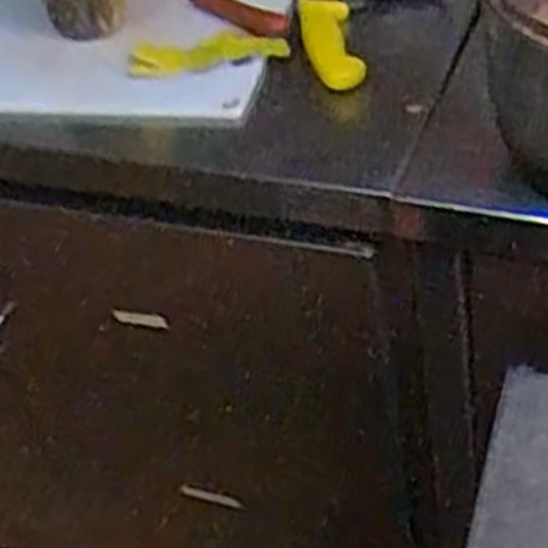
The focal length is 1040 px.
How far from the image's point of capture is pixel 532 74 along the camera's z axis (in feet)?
1.936

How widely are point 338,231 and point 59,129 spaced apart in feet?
0.793

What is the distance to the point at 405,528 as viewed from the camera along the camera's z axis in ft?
2.944

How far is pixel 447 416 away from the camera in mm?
826

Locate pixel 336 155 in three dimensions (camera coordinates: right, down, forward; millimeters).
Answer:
(45, -85, 743)

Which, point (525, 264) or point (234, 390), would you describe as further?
point (234, 390)

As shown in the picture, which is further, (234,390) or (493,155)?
(234,390)

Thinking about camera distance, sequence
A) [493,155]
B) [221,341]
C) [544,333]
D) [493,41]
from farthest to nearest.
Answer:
[221,341] → [544,333] → [493,155] → [493,41]

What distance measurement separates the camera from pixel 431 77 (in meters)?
0.780

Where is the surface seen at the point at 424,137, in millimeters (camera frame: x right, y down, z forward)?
(107, -97, 736)

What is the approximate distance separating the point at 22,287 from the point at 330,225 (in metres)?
0.304

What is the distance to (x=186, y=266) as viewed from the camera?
0.838m

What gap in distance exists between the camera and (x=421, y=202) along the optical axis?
689mm

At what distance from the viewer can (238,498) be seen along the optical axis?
3.159 feet

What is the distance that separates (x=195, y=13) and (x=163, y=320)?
0.257 meters

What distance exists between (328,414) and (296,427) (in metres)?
0.035

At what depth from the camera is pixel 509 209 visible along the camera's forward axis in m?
0.655

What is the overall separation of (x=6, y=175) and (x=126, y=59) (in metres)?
0.132

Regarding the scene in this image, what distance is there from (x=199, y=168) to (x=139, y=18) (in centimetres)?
18.7

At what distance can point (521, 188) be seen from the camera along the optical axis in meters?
0.674

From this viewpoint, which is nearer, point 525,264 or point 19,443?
point 525,264

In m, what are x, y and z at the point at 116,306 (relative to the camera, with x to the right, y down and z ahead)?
(-0.131, 0.027, 0.893)

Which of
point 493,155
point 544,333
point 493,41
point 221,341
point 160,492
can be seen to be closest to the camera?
point 493,41
